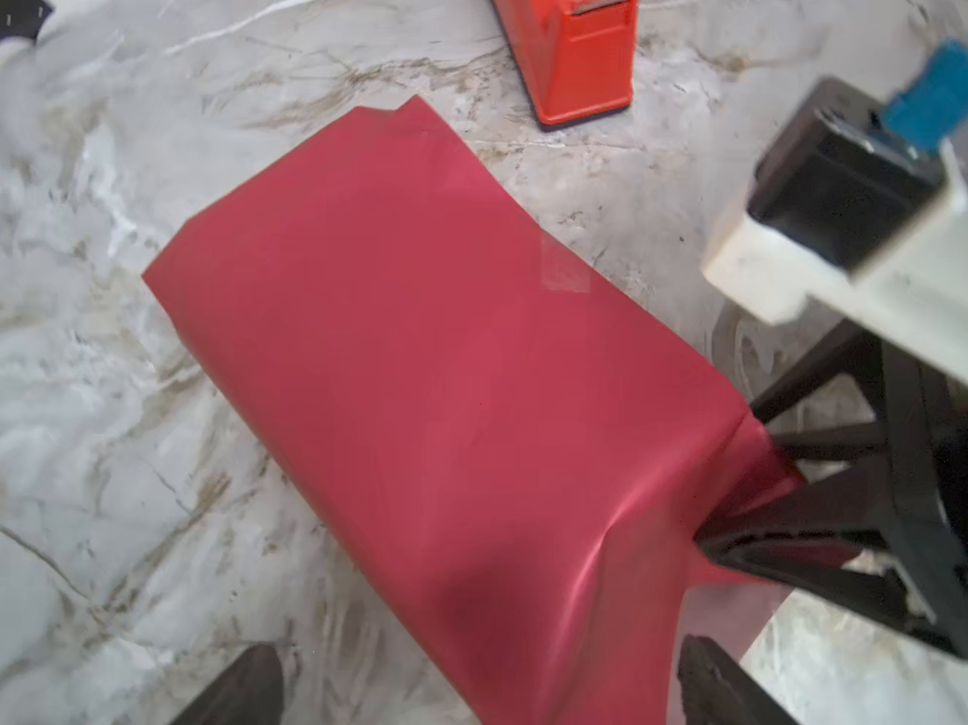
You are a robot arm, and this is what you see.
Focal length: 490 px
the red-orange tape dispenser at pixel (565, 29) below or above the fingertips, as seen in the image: Above
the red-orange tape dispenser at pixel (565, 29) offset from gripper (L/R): Right 49 mm
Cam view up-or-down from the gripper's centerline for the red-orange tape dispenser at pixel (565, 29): Up
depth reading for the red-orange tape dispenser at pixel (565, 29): 266 mm
